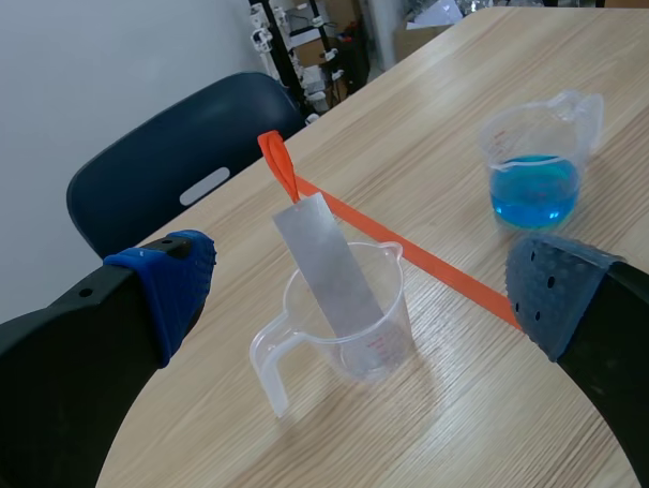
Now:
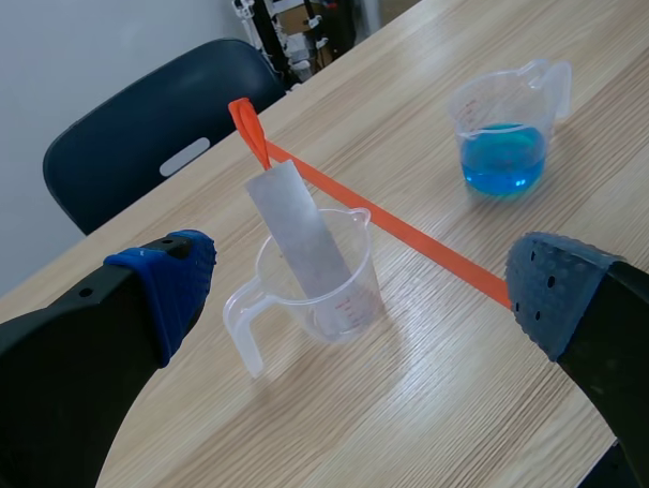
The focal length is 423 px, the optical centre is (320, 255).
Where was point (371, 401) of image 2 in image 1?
[403, 446]
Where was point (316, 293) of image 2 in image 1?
[345, 330]
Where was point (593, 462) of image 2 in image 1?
out of view
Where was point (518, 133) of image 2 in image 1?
[552, 165]
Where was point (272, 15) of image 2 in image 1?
[289, 49]
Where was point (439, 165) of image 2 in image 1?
[466, 197]
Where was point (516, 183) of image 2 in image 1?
[549, 216]
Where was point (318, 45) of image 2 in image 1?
[334, 77]
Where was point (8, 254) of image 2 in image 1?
[27, 281]
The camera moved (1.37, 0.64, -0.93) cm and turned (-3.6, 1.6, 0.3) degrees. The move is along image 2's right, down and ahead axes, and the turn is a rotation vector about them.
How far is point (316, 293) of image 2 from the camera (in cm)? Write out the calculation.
In image 1: (345, 330)
Lens distortion: small
With the camera's turn undone = (345, 330) rotated by (3.6, -1.6, -0.3) degrees = (333, 303)
Parallax in x = 333 - 316 = 17 px
Pixels from centre = 333 - 320 = 13 px
Depth = (focal length * move right - pixels from centre * move ahead) / parallax = (423 * 1.37 - 13 * (-0.93)) / 17 = (579.51 - (-12.09)) / 17 = 591.6 / 17 = 34.8 cm
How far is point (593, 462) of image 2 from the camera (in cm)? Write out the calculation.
In image 1: out of view, so can't triangulate
Depth by eye ≈ 25.6 cm
